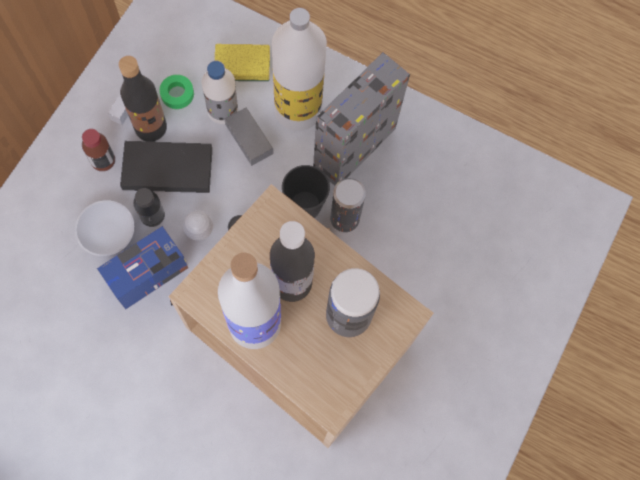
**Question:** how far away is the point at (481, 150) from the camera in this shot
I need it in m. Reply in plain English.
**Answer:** Approximately 1.58 m.

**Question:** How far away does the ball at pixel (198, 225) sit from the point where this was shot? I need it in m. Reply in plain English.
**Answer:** About 1.47 m from the camera.

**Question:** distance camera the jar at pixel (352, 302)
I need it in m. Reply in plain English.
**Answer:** About 1.11 m.

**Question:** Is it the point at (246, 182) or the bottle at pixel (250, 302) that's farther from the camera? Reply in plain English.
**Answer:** That would be the point at (246, 182).

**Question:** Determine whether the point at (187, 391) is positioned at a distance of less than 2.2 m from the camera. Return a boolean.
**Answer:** True

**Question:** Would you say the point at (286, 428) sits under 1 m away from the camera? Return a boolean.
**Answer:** False

